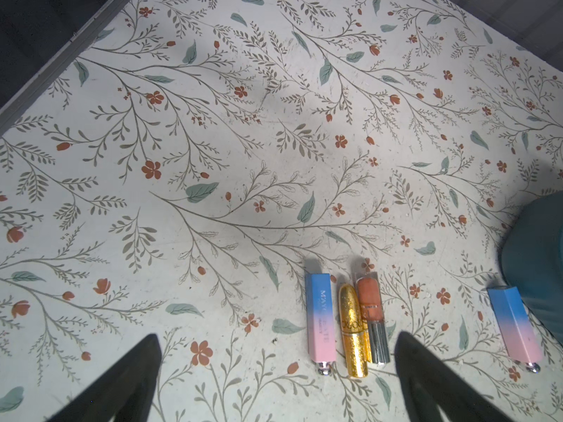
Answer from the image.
With respect to the gripper's fingertips, which is farther: the gold glitter lipstick located at (353, 329) or the blue-pink tube located at (318, 317)?
the gold glitter lipstick
In the camera view, which horizontal direction from the gripper is the orange lipstick located at (372, 306) in?
right
Is 6 cm forward too far, in the sense that the gripper's fingertips would go past the orange lipstick located at (372, 306)?
no
